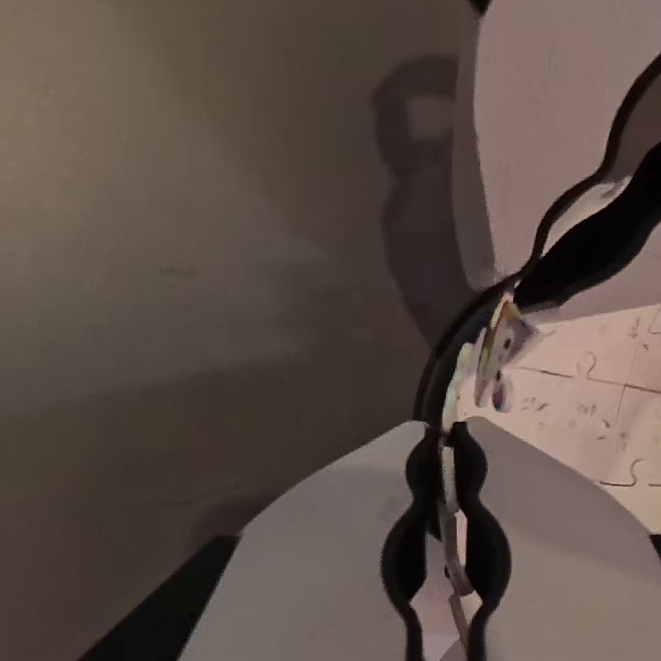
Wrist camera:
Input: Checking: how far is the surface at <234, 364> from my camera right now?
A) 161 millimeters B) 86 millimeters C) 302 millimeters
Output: A)
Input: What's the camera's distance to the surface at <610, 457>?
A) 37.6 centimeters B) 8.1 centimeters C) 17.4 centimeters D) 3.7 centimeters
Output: C)
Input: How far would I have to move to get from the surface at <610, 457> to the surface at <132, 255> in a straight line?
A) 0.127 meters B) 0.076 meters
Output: A)
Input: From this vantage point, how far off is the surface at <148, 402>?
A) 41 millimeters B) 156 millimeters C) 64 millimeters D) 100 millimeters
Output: B)
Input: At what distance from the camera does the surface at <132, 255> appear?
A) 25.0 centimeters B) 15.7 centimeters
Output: B)
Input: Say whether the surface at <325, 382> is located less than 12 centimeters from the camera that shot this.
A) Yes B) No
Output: B)
